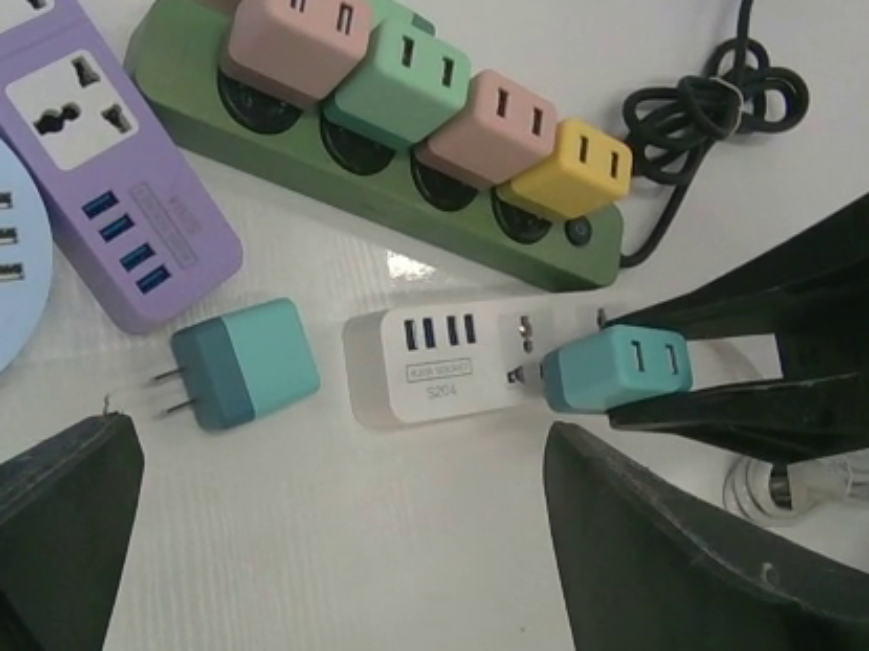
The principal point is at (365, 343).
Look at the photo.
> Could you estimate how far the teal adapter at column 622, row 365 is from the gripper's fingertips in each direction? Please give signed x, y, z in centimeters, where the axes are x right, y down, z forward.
(10.2, -0.8, 16.1)
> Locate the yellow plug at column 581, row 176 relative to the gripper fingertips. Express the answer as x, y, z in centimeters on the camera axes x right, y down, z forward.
(9.4, -8.5, 18.9)
